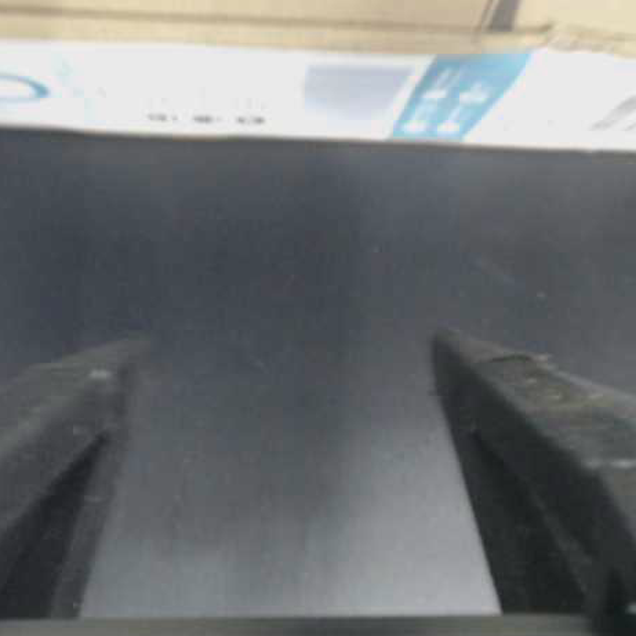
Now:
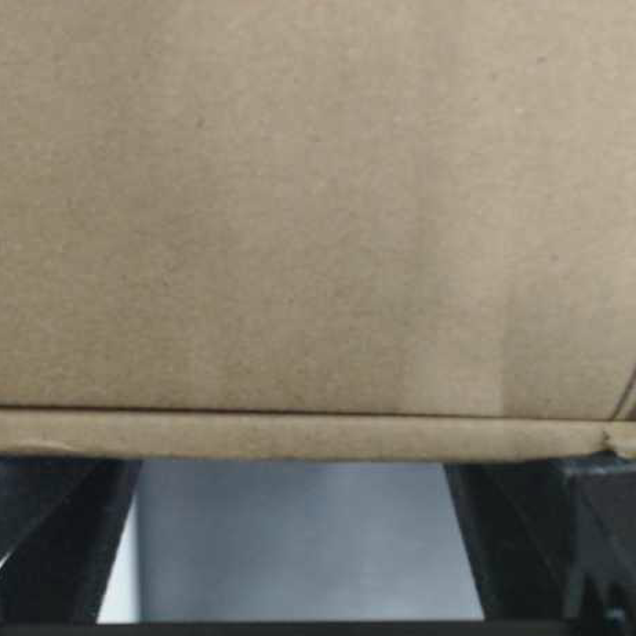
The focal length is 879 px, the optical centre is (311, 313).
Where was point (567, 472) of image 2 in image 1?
moved
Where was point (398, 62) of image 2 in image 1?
out of view
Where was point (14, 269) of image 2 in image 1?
out of view
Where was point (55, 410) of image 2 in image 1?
out of view
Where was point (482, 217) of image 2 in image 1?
out of view
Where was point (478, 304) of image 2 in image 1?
out of view
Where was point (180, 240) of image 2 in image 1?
out of view
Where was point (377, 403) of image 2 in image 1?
out of view
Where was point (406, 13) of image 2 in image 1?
out of view
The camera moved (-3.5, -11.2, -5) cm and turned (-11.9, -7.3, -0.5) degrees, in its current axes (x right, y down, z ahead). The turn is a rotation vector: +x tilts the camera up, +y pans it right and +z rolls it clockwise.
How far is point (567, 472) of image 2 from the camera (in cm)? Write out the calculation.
Same point in image 1: it moved, so can't triangulate
Depth ~ 9.3 cm
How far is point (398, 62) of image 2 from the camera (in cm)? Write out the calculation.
Same point in image 1: out of view, so can't triangulate
Depth ~ 8.3 cm
